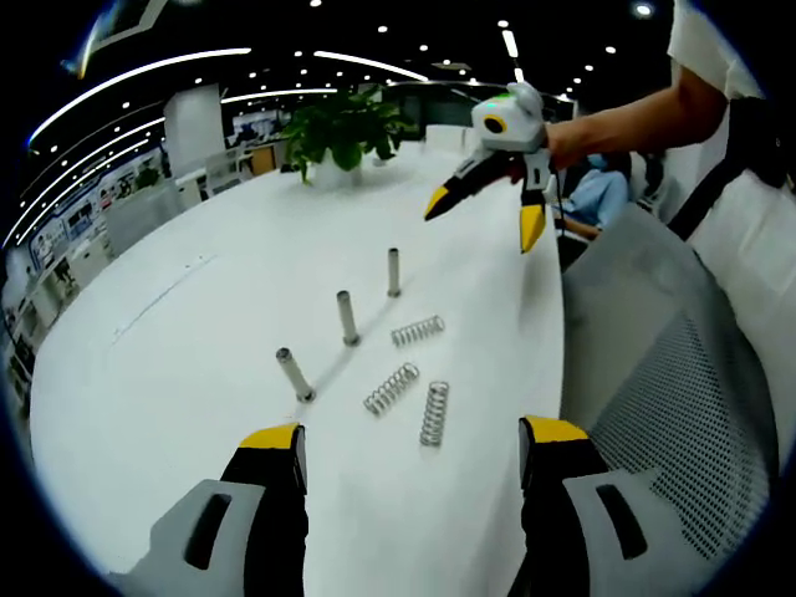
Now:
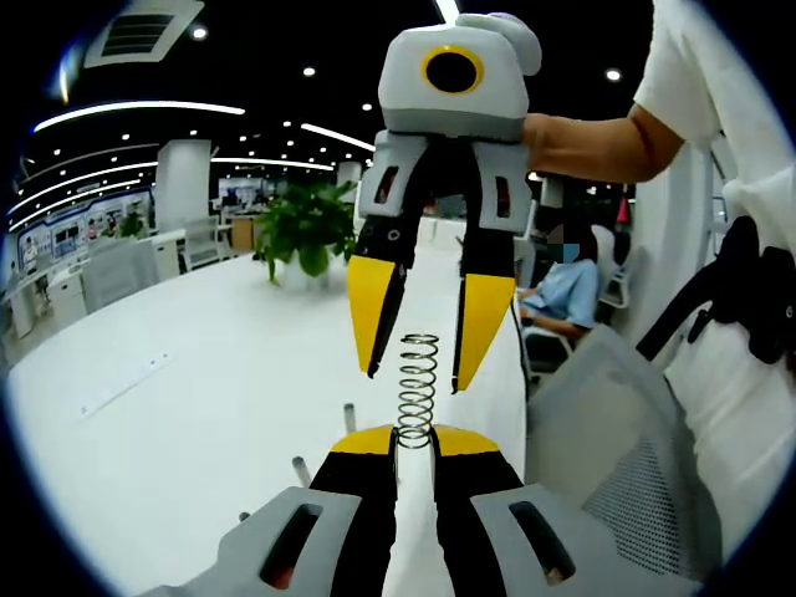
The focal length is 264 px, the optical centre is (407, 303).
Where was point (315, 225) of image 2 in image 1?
[347, 122]
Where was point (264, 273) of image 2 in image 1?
[295, 178]
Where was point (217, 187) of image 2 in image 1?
[231, 125]
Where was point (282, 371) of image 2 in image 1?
[323, 246]
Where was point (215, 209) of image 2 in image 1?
[232, 145]
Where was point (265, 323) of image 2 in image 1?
[302, 214]
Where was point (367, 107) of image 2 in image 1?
[383, 29]
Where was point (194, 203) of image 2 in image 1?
[209, 144]
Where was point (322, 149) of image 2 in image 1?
[339, 74]
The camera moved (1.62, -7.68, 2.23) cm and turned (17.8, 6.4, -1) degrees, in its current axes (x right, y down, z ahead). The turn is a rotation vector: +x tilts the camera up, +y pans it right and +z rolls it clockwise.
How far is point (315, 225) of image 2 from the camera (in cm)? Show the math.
Same point in image 1: (347, 122)
Lens distortion: too large to triangulate
Depth ~ 57.7 cm
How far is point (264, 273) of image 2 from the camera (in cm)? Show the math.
Same point in image 1: (295, 178)
Lens distortion: too large to triangulate
Depth ~ 83.4 cm
